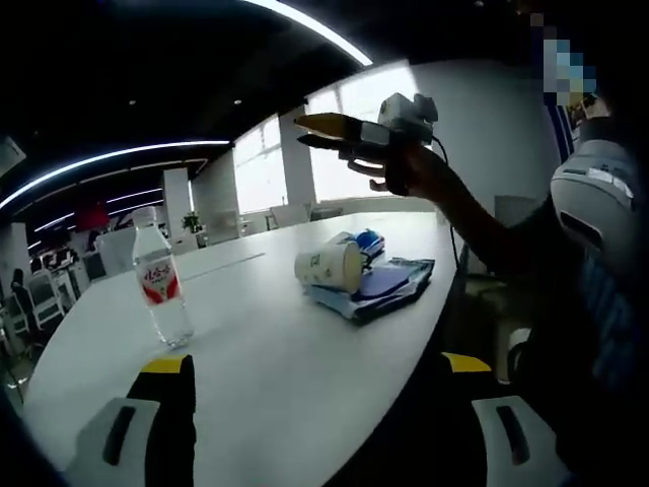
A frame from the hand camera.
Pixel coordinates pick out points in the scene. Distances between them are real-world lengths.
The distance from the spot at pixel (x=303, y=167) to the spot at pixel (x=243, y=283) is 3.07 m.
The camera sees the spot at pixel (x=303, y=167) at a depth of 3.15 m.
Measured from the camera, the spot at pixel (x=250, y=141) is 3.94 m away.
